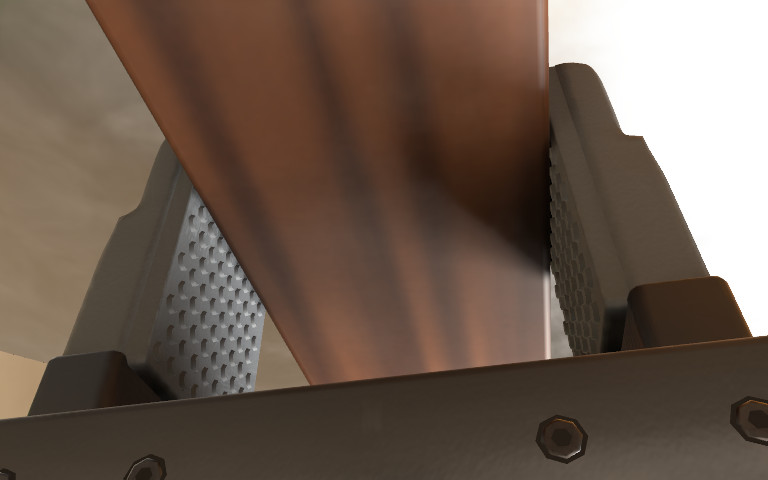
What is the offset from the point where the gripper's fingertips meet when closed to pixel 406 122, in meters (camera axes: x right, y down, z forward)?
(0.003, -0.004, -0.034)

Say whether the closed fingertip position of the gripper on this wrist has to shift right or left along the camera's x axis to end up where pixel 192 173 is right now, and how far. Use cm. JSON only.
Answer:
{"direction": "left", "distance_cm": 3.2}

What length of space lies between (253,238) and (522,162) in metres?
0.050

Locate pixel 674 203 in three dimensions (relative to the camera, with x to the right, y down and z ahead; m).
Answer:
(0.039, -0.005, 0.085)

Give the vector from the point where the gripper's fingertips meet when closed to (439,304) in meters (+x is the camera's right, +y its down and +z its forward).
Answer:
(0.011, 0.028, 0.002)

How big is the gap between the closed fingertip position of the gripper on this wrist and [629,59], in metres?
0.238

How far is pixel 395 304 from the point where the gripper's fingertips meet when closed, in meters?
0.028

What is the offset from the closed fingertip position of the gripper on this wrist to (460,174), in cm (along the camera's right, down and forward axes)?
(1.2, 0.3, -2.6)

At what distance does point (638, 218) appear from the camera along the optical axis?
84 millimetres

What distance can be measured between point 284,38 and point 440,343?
3.19 inches

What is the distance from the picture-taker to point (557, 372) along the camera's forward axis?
2.57 inches

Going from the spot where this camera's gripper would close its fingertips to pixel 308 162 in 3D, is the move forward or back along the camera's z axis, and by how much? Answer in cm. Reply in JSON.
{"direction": "back", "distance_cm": 2.8}

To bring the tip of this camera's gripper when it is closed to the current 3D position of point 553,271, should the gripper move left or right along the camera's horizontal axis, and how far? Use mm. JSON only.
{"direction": "right", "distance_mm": 32}

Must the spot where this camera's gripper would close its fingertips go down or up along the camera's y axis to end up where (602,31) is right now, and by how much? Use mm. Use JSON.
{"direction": "up", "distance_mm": 87}

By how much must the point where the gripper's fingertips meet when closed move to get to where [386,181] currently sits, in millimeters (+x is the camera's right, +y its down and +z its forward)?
(0, 4, -25)

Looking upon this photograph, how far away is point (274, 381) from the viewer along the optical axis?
565 mm

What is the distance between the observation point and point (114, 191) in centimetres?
38.7

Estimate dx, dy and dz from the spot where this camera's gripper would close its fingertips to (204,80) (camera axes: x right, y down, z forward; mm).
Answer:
(-26, -9, -40)

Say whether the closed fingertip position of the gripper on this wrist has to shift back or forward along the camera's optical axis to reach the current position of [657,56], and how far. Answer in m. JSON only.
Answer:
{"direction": "forward", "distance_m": 0.187}
